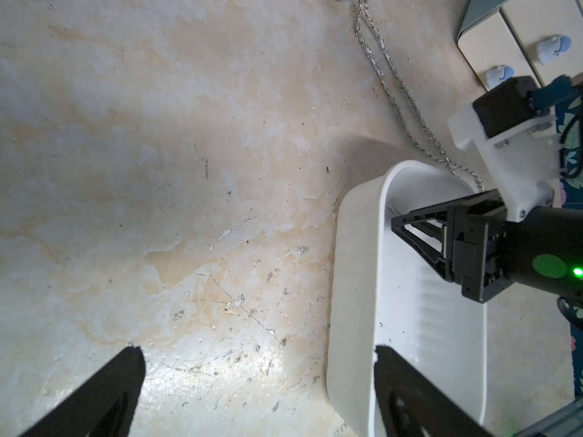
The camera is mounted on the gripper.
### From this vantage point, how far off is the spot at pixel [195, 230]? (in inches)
~7.5 inches.

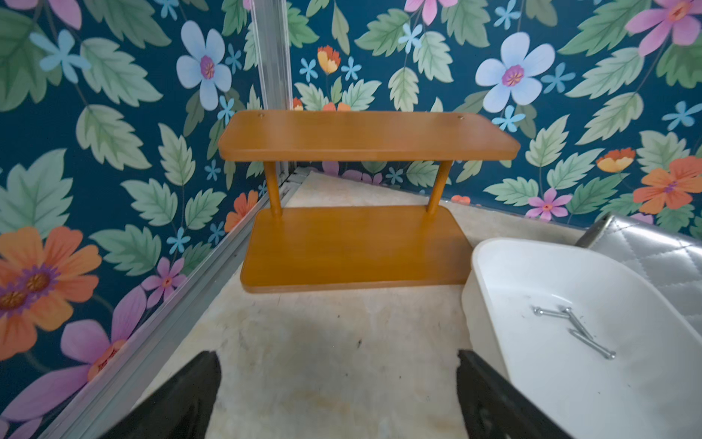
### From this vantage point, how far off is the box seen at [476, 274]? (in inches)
~9.4 inches.

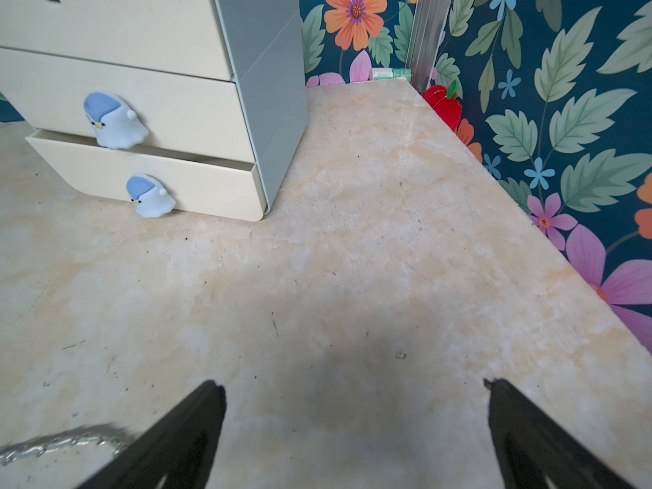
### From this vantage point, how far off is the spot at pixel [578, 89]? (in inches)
~9.0 inches.

